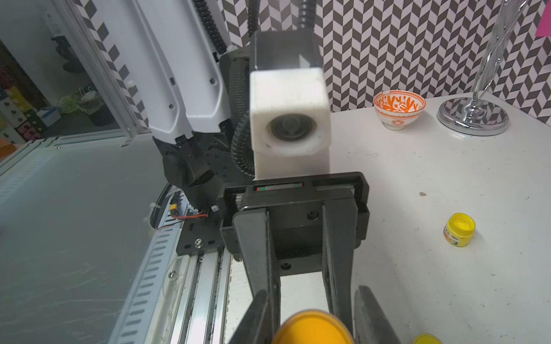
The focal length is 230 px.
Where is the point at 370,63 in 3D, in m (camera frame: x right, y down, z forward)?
(0.256, -0.269, 0.591)

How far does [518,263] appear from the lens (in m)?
0.282

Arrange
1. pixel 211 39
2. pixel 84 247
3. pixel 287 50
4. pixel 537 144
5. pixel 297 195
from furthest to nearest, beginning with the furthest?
pixel 537 144 → pixel 84 247 → pixel 211 39 → pixel 297 195 → pixel 287 50

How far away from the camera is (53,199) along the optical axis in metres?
0.502

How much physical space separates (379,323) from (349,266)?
0.190 feet

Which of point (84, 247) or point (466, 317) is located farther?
point (84, 247)

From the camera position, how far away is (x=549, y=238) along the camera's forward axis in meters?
0.301

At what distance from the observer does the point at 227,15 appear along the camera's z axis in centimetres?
52.2

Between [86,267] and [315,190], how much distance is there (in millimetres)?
392

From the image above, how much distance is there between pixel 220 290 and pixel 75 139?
622 millimetres

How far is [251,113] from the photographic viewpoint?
0.092 metres

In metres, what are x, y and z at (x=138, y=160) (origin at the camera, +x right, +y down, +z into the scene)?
(-0.306, -0.024, 0.571)

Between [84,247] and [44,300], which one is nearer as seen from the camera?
[44,300]

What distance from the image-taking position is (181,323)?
29.7 cm

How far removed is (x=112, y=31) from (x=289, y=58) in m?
0.245

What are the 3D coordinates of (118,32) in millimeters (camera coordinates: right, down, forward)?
(-155, -130, 250)

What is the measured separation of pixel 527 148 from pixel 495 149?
69 millimetres

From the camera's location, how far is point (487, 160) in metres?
0.434

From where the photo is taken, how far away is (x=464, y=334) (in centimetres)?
23.9

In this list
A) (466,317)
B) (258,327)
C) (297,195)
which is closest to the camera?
(258,327)

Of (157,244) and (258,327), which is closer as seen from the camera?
(258,327)

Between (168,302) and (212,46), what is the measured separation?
11.48 inches

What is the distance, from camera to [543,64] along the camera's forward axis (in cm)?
47.1
